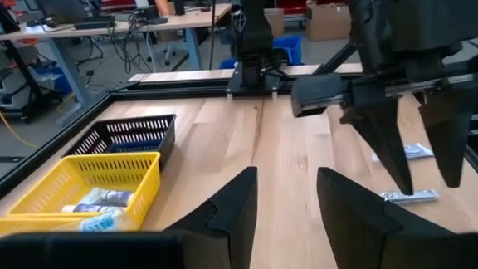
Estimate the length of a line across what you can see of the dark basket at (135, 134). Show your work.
Actual size ≈ 15.9 cm
Edges: (87, 131), (173, 142)
Size in pixels = √((173 − 87)² + (142 − 131)²) = 87 px
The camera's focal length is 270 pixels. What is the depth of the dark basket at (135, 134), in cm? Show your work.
Depth = focal length × actual size / size in pixels = 270 × 15.9 / 87 = 49.3 cm
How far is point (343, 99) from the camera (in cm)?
20.4
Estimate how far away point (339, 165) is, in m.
0.422
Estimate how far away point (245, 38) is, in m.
0.558
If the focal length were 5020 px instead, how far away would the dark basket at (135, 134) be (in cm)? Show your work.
Depth = focal length × actual size / size in pixels = 5020 × 15.9 / 87 = 917.4 cm
